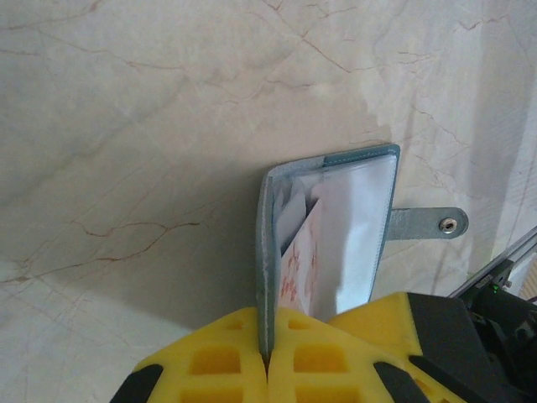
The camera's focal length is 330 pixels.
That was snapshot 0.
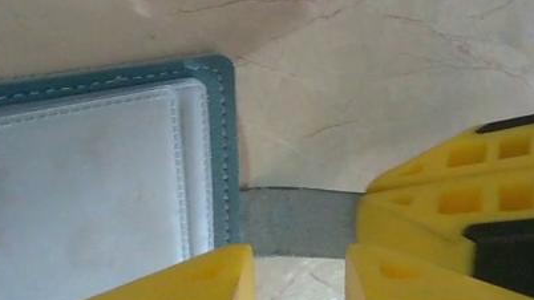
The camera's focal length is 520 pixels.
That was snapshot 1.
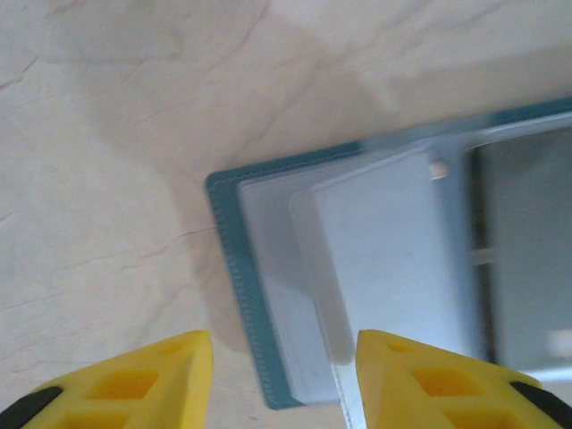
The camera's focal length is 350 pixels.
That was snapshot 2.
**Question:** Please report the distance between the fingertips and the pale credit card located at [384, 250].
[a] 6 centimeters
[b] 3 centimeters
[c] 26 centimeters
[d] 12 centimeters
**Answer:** [a] 6 centimeters

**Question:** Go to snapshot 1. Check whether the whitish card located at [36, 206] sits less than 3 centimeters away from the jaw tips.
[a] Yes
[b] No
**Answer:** [b] No

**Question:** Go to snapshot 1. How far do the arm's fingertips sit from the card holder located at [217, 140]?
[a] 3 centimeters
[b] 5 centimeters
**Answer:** [b] 5 centimeters

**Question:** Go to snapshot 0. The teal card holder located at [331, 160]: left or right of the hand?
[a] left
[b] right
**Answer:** [b] right

